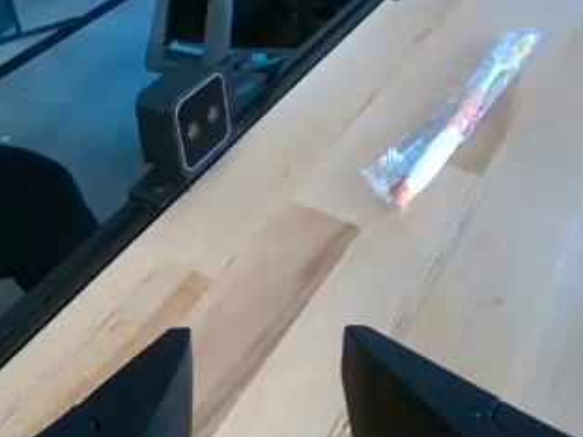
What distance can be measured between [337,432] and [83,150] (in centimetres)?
137.8

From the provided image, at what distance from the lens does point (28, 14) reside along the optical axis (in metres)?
2.080

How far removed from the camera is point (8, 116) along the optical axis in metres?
1.573

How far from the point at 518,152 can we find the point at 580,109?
0.065 m

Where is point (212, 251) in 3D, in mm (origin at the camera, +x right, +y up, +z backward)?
(-40, -16, -298)

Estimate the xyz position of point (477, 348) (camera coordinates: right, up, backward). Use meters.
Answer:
(0.078, -0.055, -0.264)

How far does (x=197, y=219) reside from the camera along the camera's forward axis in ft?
1.030

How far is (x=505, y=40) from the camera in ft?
1.468

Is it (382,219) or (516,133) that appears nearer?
(382,219)

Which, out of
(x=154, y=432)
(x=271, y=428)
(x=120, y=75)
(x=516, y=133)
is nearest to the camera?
(x=154, y=432)

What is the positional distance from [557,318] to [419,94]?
0.179 metres

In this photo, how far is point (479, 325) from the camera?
0.273 metres

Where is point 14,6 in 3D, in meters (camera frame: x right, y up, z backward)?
(-1.009, 0.774, -2.106)

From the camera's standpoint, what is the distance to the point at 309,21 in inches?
47.68

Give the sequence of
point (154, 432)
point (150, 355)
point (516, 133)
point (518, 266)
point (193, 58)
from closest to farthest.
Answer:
point (154, 432) → point (150, 355) → point (518, 266) → point (516, 133) → point (193, 58)

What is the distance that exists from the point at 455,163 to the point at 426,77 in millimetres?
90

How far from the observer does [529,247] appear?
1.013 feet

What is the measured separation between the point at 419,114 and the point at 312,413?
0.712 feet

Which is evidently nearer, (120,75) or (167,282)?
(167,282)

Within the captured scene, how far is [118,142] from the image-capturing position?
150.2cm

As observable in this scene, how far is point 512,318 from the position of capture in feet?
0.908

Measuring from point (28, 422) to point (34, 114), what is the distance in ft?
5.010

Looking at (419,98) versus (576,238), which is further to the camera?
(419,98)
